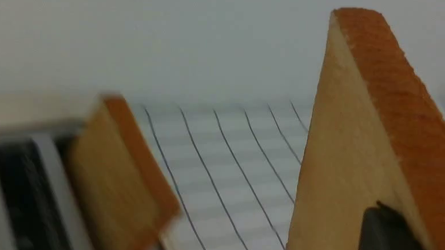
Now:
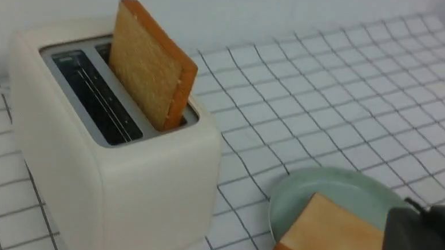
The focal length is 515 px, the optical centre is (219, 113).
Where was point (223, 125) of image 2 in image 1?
[195, 208]
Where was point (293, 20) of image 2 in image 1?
[292, 88]
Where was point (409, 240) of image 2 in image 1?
on the gripper
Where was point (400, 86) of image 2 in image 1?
hidden
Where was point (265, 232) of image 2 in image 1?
out of view
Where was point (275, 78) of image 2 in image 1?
[262, 153]
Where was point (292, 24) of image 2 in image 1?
[290, 92]
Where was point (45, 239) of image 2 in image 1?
out of view
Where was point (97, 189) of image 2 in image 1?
out of view
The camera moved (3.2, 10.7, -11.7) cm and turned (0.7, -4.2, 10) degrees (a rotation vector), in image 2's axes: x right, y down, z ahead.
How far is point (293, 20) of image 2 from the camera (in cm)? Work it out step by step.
In image 1: (292, 88)
Lens distortion: small
Without the rotation = (292, 88) rotated by (-0.7, 4.2, -10) degrees = (326, 78)
Parallax in y = 78 - 20 = 58 px
Pixels from centre = 78 - 113 = -35 px
Depth = (focal length * move down - pixels from centre * move ahead) / parallax = (515 * 10.7 - (-35) * (-11.7)) / 58 = (5510.5 - 409.5) / 58 = 5101 / 58 = 87.9 cm
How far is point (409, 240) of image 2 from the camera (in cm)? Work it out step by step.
In image 1: it moves with the camera, so can't triangulate
Depth ≈ 10.0 cm
